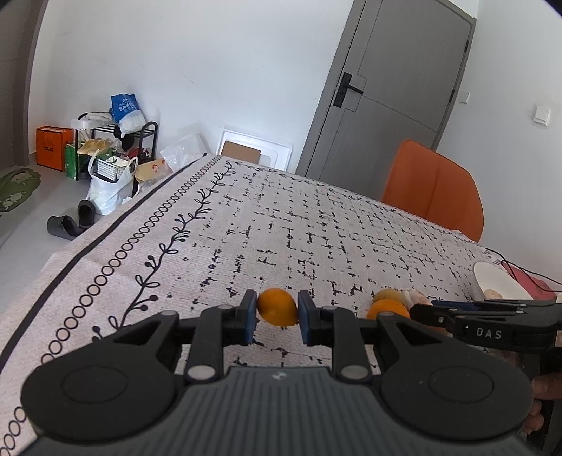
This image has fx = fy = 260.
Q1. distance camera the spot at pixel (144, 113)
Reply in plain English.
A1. In this image, the depth of the spot at pixel (144, 113) is roughly 150.2 cm.

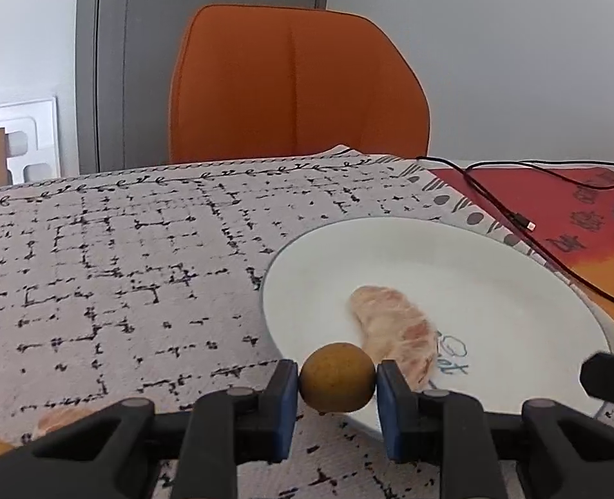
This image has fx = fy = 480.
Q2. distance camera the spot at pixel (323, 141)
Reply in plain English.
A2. In this image, the depth of the spot at pixel (323, 141) is roughly 81.7 cm.

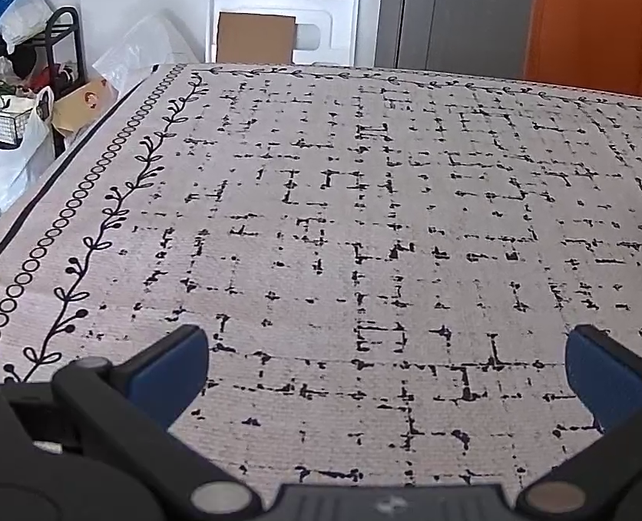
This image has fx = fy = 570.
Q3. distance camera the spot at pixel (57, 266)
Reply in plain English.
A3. In this image, the depth of the spot at pixel (57, 266) is roughly 29.6 cm.

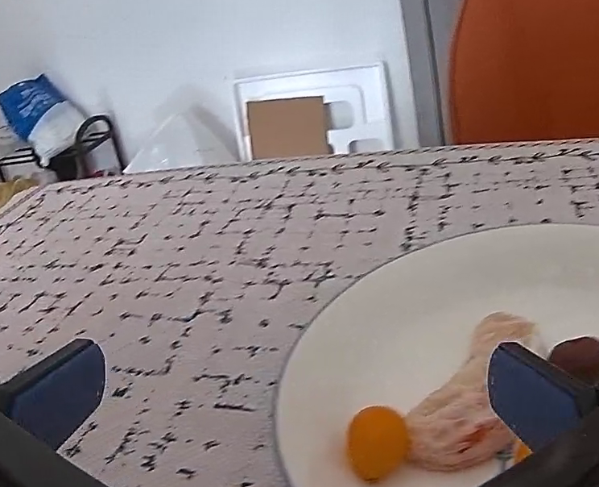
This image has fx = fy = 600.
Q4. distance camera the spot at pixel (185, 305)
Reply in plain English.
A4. In this image, the depth of the spot at pixel (185, 305) is roughly 33.9 cm.

